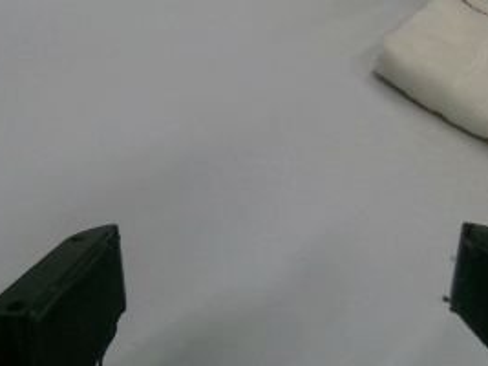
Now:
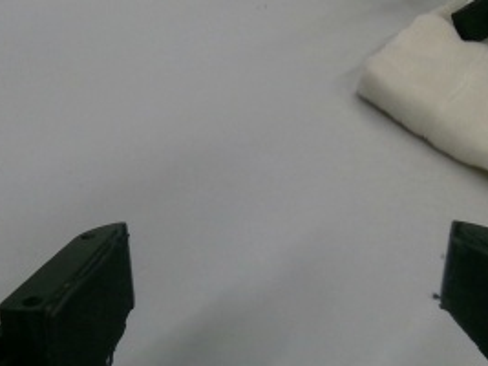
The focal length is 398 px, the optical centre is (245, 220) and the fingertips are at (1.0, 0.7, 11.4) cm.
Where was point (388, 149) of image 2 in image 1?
[404, 125]
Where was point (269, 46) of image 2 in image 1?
[286, 29]
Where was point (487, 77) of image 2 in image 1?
out of view
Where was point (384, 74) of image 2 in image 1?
[401, 52]
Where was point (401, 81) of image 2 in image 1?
[417, 59]
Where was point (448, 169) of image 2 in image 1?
[463, 143]
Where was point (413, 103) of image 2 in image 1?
[428, 80]
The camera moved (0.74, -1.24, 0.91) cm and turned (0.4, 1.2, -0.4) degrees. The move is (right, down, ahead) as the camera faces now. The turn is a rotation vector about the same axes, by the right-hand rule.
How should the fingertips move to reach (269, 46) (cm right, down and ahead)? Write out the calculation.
In image 1: (286, 29)
Lens distortion: small
With the camera's turn undone = (286, 29) rotated by (-0.4, -1.2, 0.4) degrees = (279, 33)
Parallax in y = 33 − 46 = -13 px
Pixels from centre = 33 − 220 = -187 px
Depth = (focal length × move down − pixels from centre × move ahead) ÷ parallax = (398 × (-1.24) − (-187) × 0.91) ÷ (-13) = (-493.52 − (-170.17)) ÷ (-13) = -323.35 ÷ (-13) = 24.9 cm
Right of the camera = (x − centre x) × depth ÷ focal length = (269 − 245) × 24.9 ÷ 398 = 1.5 cm
Down from the camera = (y − centre y) × depth ÷ focal length = (46 − 220) × 24.9 ÷ 398 = -10.9 cm
From the fingertips = (right, down, depth) − fingertips = (1.5, -10.9, 24.9) − (1.0, 0.7, 11.4) = (0.5, -11.6, 13.5) cm
Between the fingers? no
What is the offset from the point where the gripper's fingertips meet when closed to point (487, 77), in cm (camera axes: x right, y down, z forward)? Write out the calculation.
In image 1: out of view, so can't triangulate
Depth ≈ 21.5 cm
Right of the camera = (x − centre x) × depth ÷ focal length = (487 − 245) × 21.5 ÷ 398 = 13.1 cm
Down from the camera = (y − centre y) × depth ÷ focal length = (77 − 220) × 21.5 ÷ 398 = -7.7 cm
From the fingertips = (right, down, depth) − fingertips = (13.1, -7.7, 21.5) − (1.0, 0.7, 11.4) = (12.1, -8.4, 10.1) cm
Between the fingers? no
